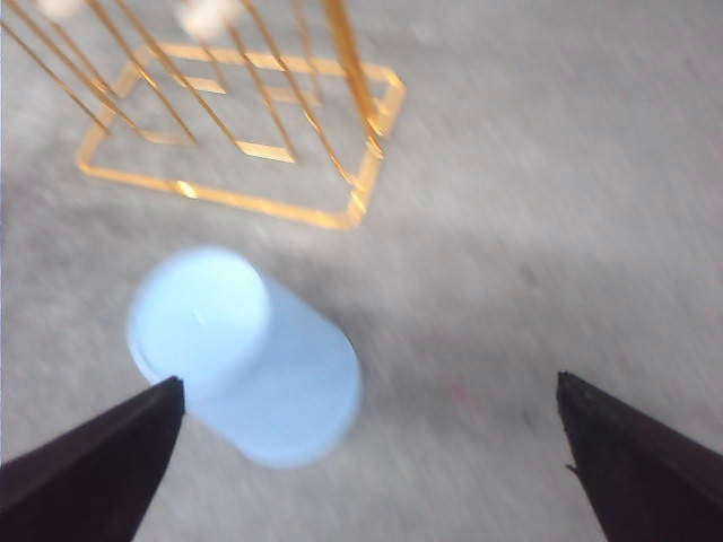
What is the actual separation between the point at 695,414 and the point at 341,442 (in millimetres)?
177

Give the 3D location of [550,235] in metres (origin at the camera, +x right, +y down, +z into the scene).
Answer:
(0.107, -0.020, 0.304)

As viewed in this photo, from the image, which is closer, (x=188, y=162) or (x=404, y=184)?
(x=404, y=184)

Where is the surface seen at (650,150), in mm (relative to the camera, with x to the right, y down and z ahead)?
(172, -74, 317)

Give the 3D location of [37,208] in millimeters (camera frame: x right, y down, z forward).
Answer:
(-249, -46, 383)

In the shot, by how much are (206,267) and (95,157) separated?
10.01 inches

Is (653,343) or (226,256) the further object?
(653,343)

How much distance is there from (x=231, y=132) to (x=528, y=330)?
25.5cm

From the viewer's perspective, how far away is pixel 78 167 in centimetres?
39.4

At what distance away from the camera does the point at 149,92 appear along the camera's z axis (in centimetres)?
41.6

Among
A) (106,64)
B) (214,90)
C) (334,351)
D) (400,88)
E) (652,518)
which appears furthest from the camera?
(106,64)

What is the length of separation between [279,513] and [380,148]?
0.23 meters

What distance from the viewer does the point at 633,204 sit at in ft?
1.00

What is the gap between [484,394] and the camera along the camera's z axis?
0.27m

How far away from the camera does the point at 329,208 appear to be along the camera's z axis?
339mm

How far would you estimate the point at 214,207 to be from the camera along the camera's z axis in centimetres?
35.6

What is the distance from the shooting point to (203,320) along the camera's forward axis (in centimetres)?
19.6

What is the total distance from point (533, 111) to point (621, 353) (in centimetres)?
17.0

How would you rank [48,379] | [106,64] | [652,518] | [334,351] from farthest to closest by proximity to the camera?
[106,64]
[48,379]
[334,351]
[652,518]

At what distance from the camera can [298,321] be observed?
0.22 m

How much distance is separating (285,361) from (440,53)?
277mm

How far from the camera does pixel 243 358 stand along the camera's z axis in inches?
7.36

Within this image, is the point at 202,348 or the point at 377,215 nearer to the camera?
the point at 202,348
